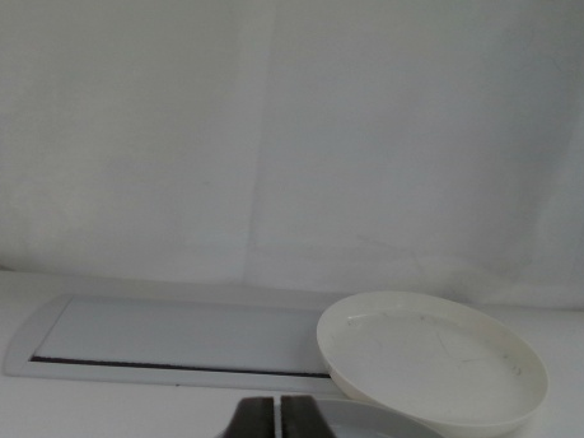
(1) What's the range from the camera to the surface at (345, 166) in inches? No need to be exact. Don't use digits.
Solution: twenty-one inches
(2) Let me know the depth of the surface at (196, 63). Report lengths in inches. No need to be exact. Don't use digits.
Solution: nineteen inches
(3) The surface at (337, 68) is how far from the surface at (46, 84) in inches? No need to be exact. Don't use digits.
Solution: ten inches
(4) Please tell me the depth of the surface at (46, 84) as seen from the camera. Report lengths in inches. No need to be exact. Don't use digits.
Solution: nineteen inches
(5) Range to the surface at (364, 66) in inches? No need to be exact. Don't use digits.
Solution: nineteen inches
